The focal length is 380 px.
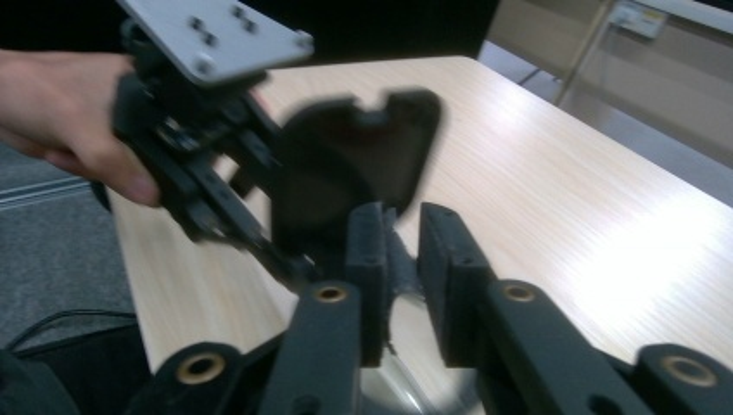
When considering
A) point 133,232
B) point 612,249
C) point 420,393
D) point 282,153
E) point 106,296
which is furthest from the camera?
point 106,296

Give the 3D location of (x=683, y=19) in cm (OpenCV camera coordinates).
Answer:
(102.0, -60.1, 120.0)

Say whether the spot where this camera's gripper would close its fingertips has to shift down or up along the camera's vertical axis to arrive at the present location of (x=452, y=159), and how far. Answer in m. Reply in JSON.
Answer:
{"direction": "up", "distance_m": 0.058}

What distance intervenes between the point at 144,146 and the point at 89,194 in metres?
1.31

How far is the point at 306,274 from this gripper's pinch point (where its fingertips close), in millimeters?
93

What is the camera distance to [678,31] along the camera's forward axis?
121.6cm

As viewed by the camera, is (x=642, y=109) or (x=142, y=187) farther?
(x=642, y=109)

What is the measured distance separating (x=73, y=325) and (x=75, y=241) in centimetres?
29.0

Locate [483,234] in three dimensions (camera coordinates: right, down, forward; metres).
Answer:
(0.104, 0.024, 0.333)

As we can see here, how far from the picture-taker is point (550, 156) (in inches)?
17.91

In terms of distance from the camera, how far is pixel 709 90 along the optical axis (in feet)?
3.91

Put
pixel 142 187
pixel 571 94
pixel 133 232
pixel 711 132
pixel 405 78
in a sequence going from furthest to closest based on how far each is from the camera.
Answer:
pixel 571 94 > pixel 711 132 > pixel 405 78 > pixel 133 232 > pixel 142 187

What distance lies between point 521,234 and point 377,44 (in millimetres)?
937

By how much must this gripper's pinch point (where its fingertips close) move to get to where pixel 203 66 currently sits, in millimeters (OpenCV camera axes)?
(-70, -60, 29)

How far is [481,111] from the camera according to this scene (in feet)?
1.69

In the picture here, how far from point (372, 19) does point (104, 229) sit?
100.2 cm

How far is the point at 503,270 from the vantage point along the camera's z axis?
0.998 feet

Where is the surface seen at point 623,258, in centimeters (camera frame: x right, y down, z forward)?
(23.4, 4.7, 33.9)

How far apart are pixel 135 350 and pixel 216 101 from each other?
229 millimetres

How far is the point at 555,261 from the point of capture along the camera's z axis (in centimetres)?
32.2

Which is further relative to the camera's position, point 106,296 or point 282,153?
point 106,296

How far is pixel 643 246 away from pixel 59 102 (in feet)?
1.49

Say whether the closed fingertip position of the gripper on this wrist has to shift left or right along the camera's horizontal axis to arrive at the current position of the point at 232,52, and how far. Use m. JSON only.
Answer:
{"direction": "left", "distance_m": 0.062}

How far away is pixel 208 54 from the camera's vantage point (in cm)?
14.4

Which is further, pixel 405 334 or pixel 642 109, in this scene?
pixel 642 109

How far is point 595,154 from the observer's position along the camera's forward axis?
48.0cm

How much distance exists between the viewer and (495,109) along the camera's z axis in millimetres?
529
